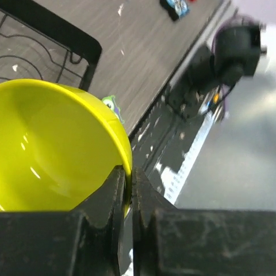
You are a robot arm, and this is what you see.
Prompt: Give me the depth of the lime bowl at pixel (x=43, y=146).
A. 0.193 m
B. 0.107 m
Response: A

Prompt: Give me the depth of the surface at (x=19, y=138).
A. 0.184 m
B. 0.086 m
C. 0.396 m
Response: A

Prompt: Give me the depth of the surface at (x=167, y=21).
A. 2.356 m
B. 0.521 m
C. 1.108 m
Response: B

